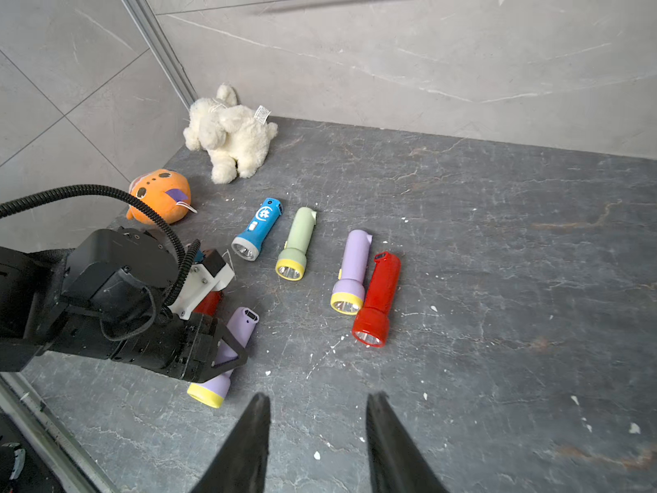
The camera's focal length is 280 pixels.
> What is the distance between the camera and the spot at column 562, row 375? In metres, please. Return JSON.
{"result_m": 0.317}
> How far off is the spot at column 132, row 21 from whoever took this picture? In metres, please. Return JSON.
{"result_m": 0.639}
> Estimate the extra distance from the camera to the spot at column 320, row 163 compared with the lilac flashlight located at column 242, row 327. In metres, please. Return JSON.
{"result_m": 0.187}
